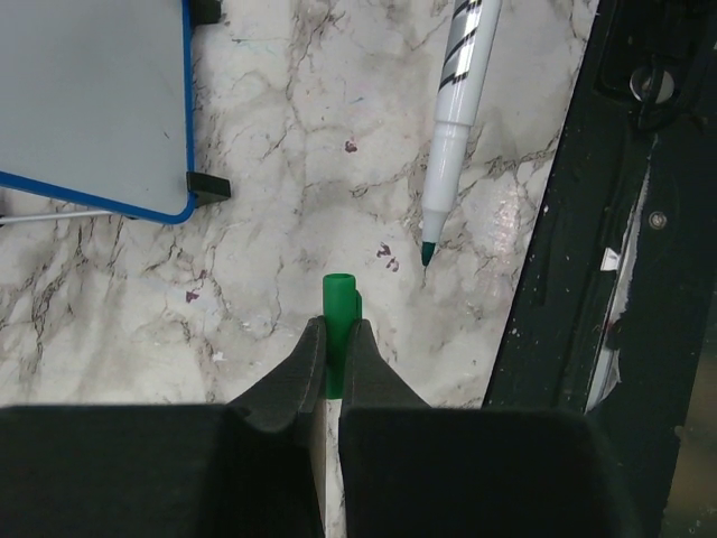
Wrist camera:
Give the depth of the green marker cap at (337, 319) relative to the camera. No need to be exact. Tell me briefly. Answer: The range from the camera to the green marker cap at (337, 319) is 0.14m.
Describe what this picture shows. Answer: A gripper holds a green cap above a marbled surface, with an uncapped white marker and a blue-edged white board nearby.
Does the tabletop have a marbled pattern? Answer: Yes, it does.
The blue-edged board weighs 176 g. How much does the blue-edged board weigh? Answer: The blue-edged board weighs 176 g.
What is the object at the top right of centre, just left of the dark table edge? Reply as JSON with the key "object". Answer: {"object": "marker"}
